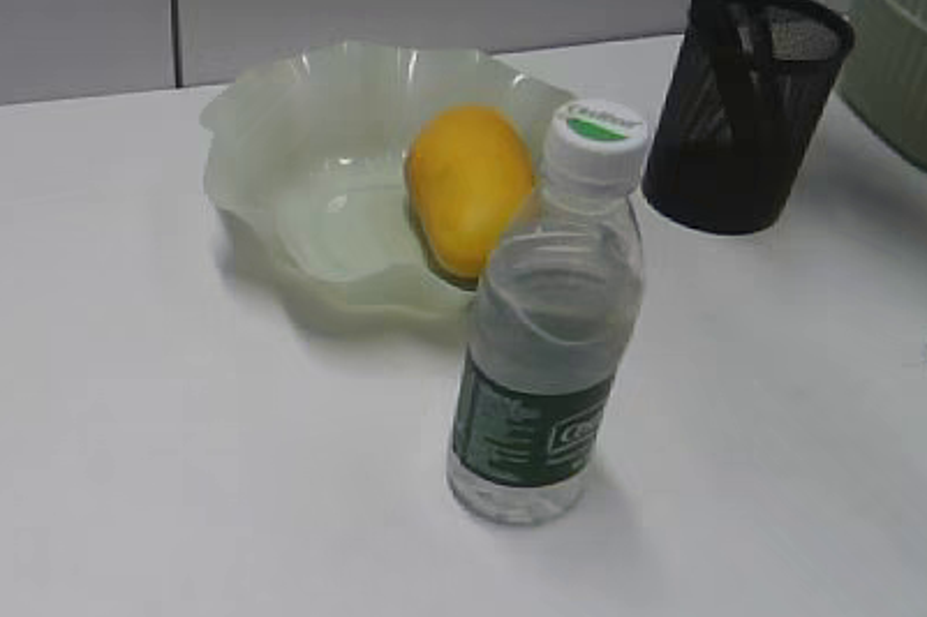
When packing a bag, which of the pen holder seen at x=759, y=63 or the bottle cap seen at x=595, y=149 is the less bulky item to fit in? the bottle cap
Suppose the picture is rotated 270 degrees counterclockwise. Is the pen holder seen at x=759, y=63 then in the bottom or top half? bottom
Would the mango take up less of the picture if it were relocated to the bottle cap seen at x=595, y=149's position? no
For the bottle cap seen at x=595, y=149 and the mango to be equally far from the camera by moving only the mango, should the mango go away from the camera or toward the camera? toward the camera
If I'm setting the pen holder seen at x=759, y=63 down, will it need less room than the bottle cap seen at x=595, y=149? no
